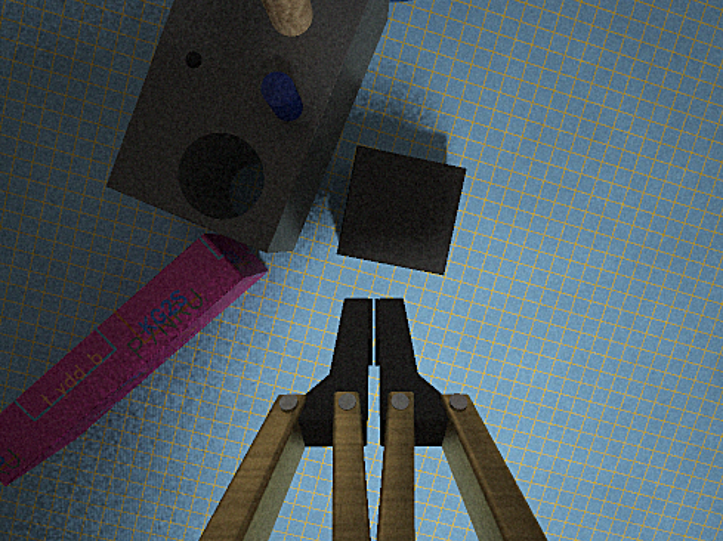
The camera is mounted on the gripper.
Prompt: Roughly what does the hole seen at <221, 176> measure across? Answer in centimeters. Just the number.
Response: 4.2

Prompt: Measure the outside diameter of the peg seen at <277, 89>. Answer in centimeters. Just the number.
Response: 1.5

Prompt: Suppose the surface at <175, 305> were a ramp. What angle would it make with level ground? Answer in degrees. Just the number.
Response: 0

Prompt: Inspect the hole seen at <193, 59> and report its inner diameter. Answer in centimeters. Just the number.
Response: 0.8

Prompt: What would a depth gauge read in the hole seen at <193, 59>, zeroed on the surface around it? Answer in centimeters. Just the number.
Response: 1.0

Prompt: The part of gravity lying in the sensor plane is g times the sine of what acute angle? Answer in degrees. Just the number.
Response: 5

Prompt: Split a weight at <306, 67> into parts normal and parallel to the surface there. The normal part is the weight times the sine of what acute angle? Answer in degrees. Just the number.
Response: 90

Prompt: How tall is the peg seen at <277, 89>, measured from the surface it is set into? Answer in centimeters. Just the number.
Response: 1.8

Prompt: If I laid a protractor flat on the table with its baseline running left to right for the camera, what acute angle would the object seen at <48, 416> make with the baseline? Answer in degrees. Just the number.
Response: 41

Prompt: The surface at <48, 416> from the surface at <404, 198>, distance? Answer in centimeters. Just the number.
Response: 23.2

